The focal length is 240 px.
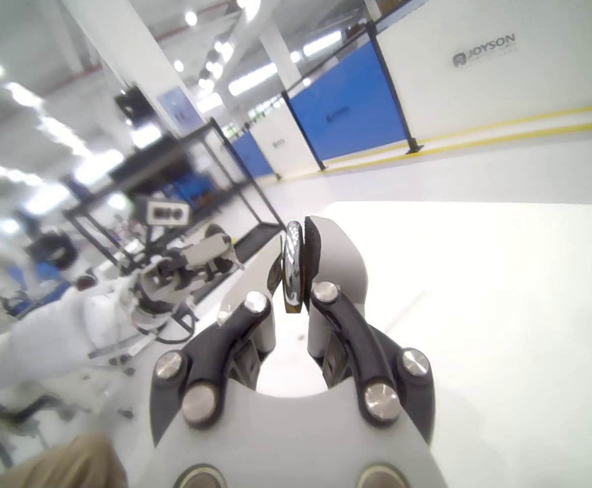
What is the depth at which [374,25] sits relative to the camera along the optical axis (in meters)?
1.84

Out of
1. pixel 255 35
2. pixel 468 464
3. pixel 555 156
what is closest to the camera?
pixel 468 464

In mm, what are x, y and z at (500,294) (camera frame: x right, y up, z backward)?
(258, -64, -291)

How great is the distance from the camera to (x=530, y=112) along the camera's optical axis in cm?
151.6

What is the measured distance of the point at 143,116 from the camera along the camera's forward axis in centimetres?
318.1

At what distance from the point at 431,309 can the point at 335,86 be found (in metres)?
2.83

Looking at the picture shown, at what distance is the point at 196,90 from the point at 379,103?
13.816 feet

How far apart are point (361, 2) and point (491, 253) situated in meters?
6.51

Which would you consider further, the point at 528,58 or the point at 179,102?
the point at 179,102

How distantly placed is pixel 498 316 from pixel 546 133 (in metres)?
1.91

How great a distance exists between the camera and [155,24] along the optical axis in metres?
3.33

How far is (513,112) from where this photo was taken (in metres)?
1.59

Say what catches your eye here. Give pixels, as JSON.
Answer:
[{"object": "small key", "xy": [234, 259]}]

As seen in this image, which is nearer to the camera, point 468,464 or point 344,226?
point 468,464

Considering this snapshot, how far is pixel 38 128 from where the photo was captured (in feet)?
11.75

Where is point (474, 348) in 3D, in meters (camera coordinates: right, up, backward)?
(0.202, -0.118, -0.263)

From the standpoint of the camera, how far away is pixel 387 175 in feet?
7.35

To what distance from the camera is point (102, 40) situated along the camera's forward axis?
2.35 meters
